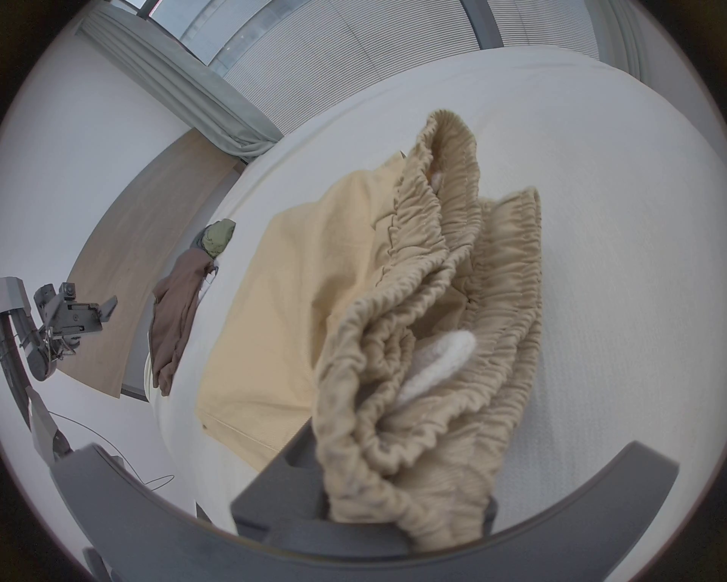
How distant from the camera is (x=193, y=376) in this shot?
9.31 inches

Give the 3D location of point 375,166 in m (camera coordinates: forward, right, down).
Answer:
(0.214, 0.015, -0.152)

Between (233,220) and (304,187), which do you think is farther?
(233,220)

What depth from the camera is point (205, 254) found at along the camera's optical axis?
40.9cm

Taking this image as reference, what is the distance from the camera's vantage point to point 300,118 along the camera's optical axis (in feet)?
3.02

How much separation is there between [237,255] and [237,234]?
10.2cm

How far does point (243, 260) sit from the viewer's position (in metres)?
0.30

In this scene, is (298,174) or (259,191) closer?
(298,174)

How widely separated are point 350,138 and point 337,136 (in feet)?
0.28

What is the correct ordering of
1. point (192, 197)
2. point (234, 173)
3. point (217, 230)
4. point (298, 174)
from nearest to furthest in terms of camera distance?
point (298, 174)
point (217, 230)
point (192, 197)
point (234, 173)

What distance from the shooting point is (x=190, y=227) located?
770 millimetres

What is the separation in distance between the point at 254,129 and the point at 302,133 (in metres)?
0.55

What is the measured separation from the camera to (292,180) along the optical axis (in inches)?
13.82

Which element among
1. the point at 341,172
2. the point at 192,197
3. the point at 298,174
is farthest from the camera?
the point at 192,197

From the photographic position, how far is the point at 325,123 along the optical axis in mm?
514

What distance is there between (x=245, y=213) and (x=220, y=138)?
3.187 ft

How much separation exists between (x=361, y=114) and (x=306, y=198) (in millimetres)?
311

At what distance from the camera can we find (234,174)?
995mm

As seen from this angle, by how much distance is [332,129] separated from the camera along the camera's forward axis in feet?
1.35

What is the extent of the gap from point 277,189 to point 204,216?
0.83m

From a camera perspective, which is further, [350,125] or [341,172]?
[350,125]

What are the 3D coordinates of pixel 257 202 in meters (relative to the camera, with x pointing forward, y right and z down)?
(0.423, -0.260, -0.220)

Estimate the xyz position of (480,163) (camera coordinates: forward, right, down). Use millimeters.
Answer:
(137, 103, -112)
